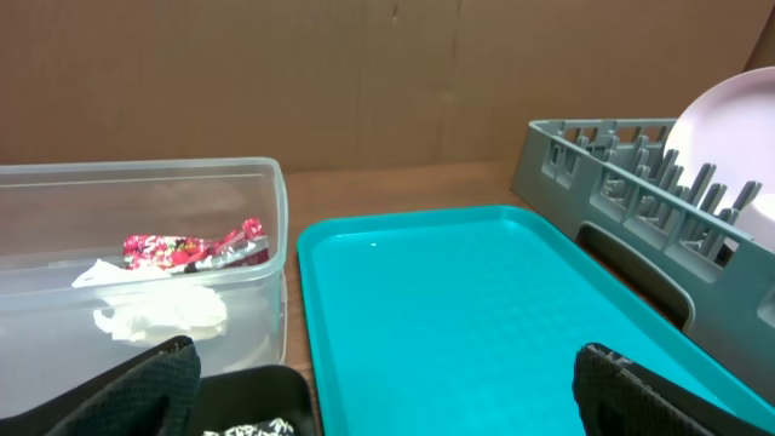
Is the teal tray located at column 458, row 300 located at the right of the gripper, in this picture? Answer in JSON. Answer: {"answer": true}
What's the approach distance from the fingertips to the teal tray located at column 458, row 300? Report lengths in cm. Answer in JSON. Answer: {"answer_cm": 22.6}
